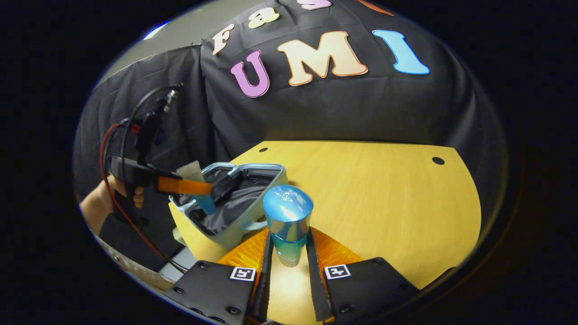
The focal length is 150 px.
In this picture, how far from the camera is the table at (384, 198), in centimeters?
Depth: 32.2 cm.
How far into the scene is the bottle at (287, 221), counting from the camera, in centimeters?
It's about 8.4 cm away.
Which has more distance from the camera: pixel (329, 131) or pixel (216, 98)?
I think pixel (216, 98).
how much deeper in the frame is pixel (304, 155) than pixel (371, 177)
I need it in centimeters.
Looks like 25.2 cm.
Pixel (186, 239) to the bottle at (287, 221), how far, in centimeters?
About 48.0 cm.
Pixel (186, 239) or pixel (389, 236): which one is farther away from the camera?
Farther: pixel (186, 239)
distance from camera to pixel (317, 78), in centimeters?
55.7 cm.
